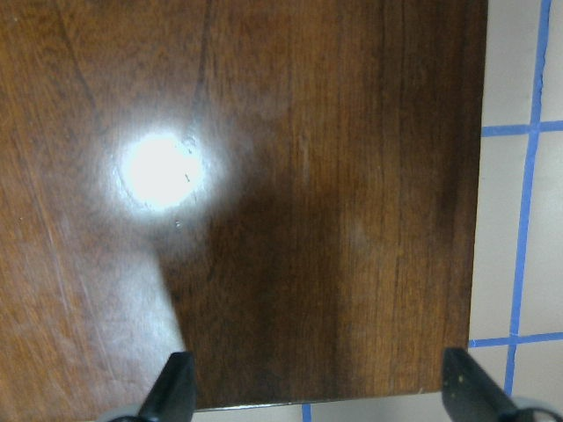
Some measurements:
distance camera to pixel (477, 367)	127mm
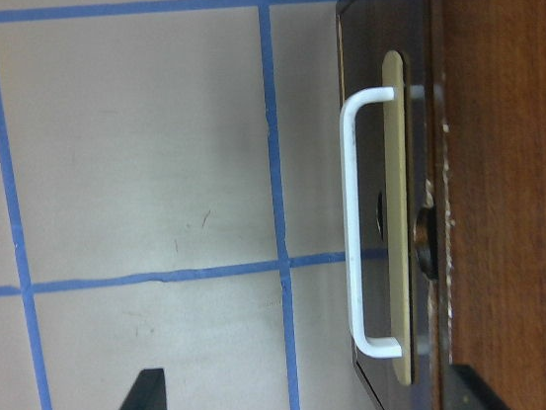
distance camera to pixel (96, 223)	421mm
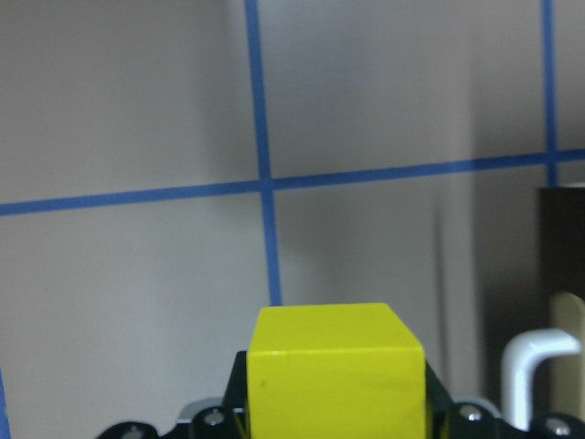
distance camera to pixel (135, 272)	351mm
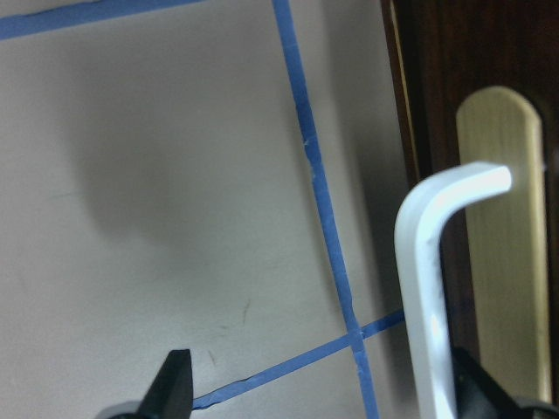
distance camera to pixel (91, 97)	215mm
